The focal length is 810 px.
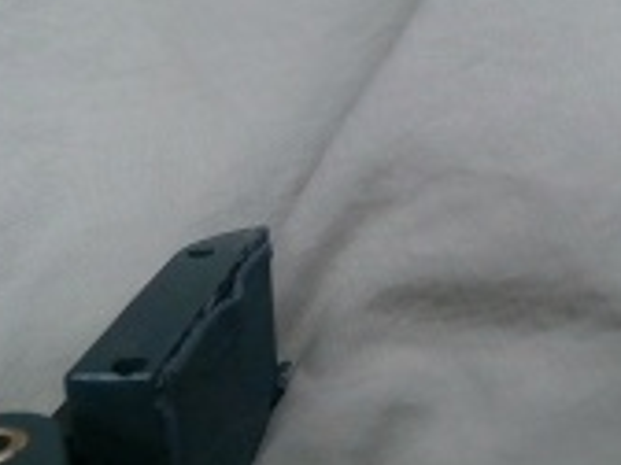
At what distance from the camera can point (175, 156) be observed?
0.113 metres

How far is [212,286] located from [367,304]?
0.86 inches

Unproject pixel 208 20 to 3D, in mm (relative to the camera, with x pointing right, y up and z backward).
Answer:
(-16, 34, -134)

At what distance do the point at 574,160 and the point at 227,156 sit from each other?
0.153 feet

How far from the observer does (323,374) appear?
95 millimetres

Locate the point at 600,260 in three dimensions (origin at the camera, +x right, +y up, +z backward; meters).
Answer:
(0.035, -0.003, -0.094)

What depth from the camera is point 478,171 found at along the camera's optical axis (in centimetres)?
10.2

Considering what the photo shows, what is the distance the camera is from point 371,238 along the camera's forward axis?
10.1 cm

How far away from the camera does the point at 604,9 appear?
0.120 metres

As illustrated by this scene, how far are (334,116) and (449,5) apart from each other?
1.16 inches

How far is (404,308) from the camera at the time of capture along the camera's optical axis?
0.096 metres

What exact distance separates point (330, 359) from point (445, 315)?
0.57 inches

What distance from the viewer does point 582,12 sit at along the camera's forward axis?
12.1 cm

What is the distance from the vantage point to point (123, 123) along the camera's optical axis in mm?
119

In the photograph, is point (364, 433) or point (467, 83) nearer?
point (364, 433)

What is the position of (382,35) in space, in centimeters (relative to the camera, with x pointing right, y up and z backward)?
(1.2, 3.1, -12.5)

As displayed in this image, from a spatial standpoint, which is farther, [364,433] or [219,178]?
[219,178]

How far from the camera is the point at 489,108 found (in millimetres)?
110

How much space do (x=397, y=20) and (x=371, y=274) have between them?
4.8cm
